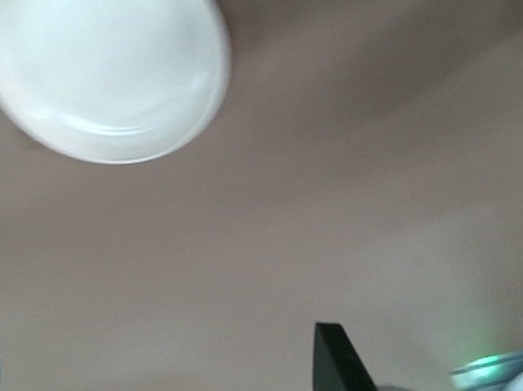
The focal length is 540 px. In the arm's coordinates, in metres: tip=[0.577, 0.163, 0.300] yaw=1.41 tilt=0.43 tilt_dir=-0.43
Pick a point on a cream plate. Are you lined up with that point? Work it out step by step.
Cream plate: at (101, 46)
Where the gripper would land: (220, 29)
Gap right in the picture ≈ -0.099 m
Gap up in the picture ≈ -0.022 m
Picture right, in the arm's axes = (cos(yaw), sin(yaw)) = (cos(1.41), sin(1.41)) = (0.160, 0.987)
Picture up, in the arm's axes = (-sin(yaw), cos(yaw)) = (-0.987, 0.160)
Move = gap right × picture right + gap up × picture up = -0.099 × (0.160, 0.987) + (-0.022) × (-0.987, 0.160) = (0.006, -0.101) m
Goal = tip + move = (0.577, 0.163) + (0.006, -0.101) = (0.583, 0.062) m
Length of the move = √(0.006² + (-0.101)²) = 0.101 m
Lined up (within 0.02 m)? 0.101 ≥ 0.02, so no
